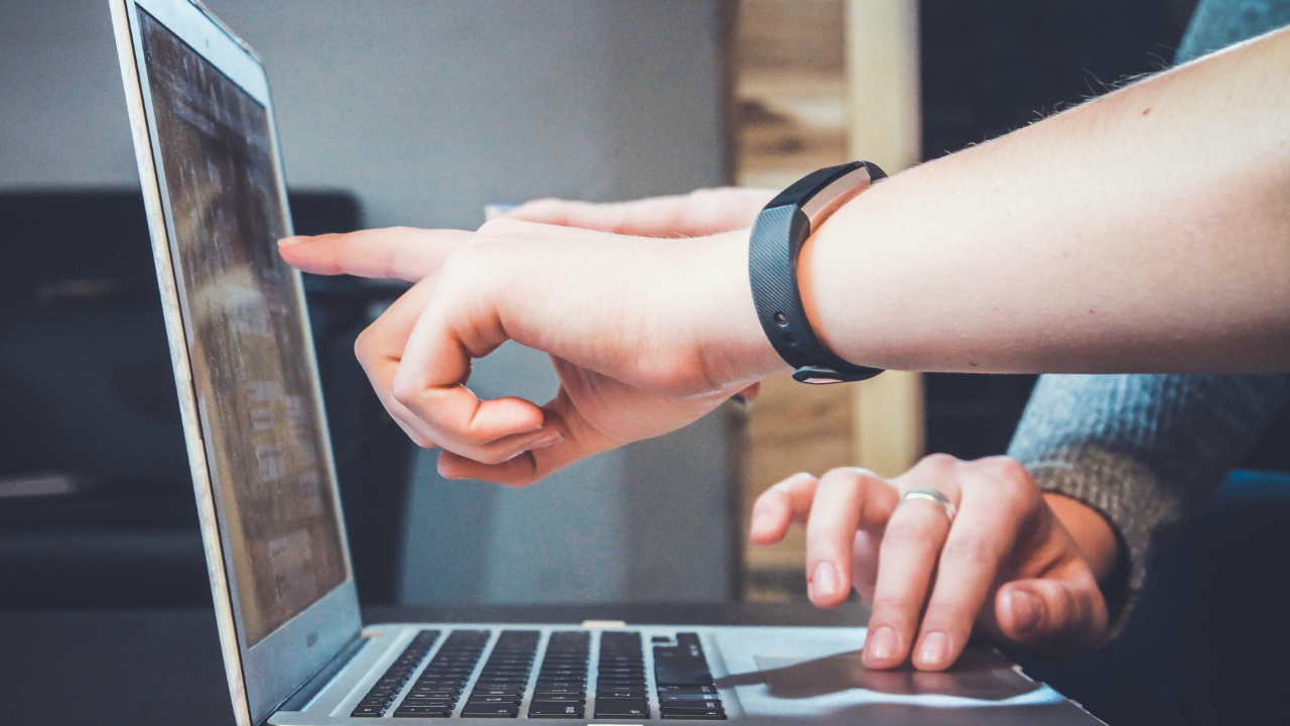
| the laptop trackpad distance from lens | 28.7 centimetres |
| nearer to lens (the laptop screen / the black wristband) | the black wristband |
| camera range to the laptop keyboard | 27.4 centimetres |
